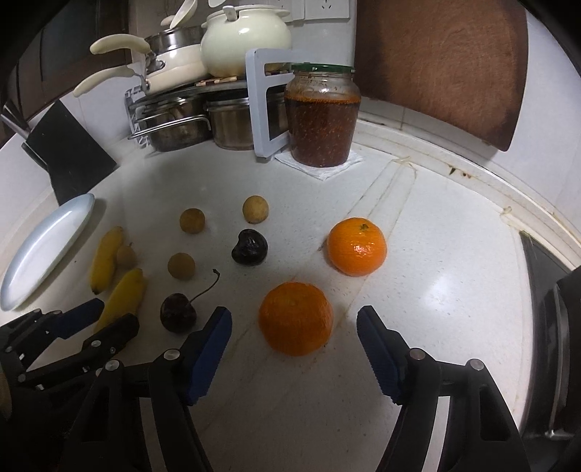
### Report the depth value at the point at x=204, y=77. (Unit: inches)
12.1 in

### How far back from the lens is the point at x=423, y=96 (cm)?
23.0 cm

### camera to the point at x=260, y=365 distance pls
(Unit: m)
0.134 m

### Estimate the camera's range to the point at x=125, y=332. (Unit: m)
0.118 m

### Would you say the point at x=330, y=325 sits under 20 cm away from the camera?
yep

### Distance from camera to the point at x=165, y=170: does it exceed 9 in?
yep

